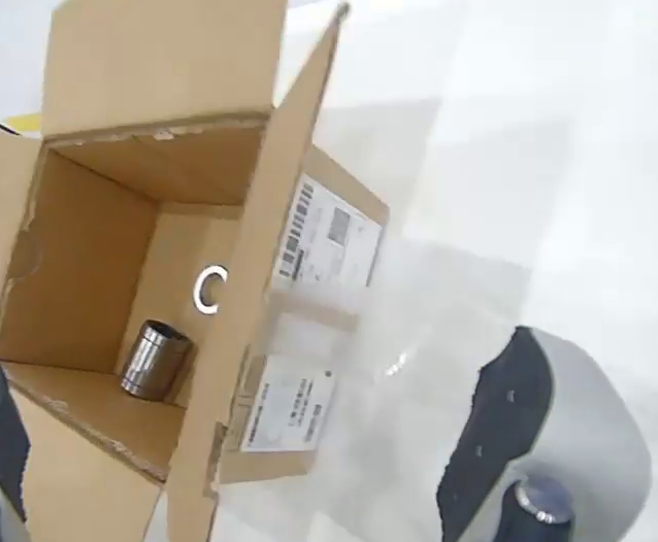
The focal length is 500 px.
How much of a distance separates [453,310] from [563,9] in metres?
0.24

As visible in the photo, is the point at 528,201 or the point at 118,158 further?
the point at 118,158

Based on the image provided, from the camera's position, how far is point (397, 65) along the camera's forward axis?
0.47m

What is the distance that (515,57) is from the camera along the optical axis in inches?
16.23

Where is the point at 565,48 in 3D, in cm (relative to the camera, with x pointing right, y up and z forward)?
(16.8, 16.0, 39.2)

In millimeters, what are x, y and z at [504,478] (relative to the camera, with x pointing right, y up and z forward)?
(28, -33, 78)

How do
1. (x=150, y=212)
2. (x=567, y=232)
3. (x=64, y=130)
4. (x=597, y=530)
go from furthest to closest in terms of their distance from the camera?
(x=150, y=212)
(x=64, y=130)
(x=567, y=232)
(x=597, y=530)

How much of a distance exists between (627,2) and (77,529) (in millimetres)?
529

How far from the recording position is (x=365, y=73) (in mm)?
488

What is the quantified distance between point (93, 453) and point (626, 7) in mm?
486

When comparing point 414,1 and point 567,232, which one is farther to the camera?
point 414,1

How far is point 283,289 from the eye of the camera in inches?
12.86

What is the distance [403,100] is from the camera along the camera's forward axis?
1.497ft

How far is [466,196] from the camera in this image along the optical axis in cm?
40.1

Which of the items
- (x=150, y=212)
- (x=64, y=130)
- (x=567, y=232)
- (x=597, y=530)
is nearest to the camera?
(x=597, y=530)

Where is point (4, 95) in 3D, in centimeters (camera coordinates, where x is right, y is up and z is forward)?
(-186.4, 102.9, 266.1)

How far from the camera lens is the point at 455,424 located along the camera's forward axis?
356 millimetres

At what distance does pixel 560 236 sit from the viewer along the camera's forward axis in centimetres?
35.7

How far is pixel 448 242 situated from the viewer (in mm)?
399

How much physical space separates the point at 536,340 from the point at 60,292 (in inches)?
20.13

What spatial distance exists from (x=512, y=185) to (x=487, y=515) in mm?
343

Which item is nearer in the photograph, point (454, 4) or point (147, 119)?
point (147, 119)

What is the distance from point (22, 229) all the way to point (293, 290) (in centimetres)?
30.5
